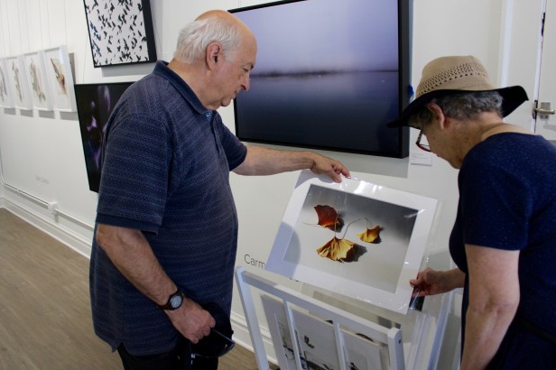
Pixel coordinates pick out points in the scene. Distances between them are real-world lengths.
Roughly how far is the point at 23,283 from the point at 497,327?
3539 millimetres

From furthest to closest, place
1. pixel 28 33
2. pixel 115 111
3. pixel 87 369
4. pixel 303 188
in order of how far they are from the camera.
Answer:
pixel 28 33 > pixel 87 369 > pixel 303 188 > pixel 115 111

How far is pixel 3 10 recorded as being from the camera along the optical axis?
4549mm

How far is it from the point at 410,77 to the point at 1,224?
16.2 ft

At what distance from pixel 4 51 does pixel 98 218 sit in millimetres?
4578

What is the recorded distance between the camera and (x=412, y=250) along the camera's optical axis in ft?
4.30

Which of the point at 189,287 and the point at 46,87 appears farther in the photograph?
the point at 46,87

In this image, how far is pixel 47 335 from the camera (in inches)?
107

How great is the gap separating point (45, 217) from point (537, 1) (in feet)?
15.2

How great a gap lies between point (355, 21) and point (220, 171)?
74 centimetres

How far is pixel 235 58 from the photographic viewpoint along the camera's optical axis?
4.09ft

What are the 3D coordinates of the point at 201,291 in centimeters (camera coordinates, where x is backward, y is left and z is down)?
(-137, 23, 33)

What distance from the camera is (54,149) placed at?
13.4 ft

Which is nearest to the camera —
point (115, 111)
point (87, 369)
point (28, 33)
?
point (115, 111)

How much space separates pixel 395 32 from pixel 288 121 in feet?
1.97

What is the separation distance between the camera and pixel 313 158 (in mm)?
1597

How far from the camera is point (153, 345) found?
135 centimetres

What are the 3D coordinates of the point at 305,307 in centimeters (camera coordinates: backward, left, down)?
(-126, -8, 35)

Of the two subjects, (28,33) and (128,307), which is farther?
(28,33)

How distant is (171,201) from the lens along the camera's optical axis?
4.02 ft

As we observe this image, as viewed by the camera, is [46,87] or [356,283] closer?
[356,283]

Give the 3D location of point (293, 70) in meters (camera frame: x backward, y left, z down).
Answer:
(-1.82, -0.06, -0.47)

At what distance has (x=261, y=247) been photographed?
230 cm
